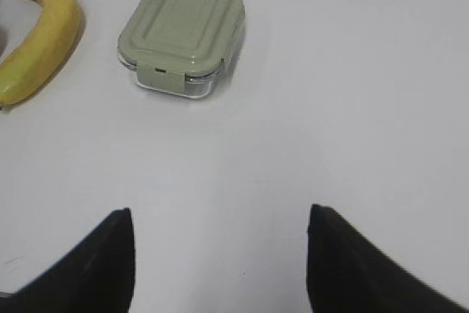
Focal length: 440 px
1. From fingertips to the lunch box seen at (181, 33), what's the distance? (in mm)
335 mm
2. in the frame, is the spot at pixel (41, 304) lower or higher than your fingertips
lower
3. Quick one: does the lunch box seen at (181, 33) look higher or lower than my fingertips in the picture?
higher
